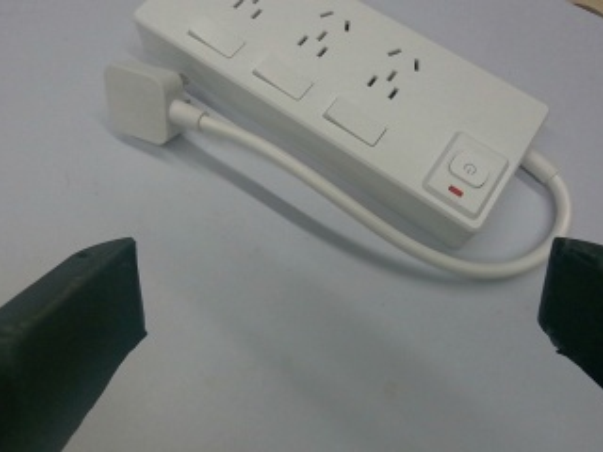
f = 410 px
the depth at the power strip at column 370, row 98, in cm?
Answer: Around 20.5cm.
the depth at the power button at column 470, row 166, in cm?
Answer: Around 19.1cm.
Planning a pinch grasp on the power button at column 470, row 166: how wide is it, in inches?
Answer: The power button at column 470, row 166: about 0.7in.
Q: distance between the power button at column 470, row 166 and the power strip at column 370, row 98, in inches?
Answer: Approximately 2.3in.
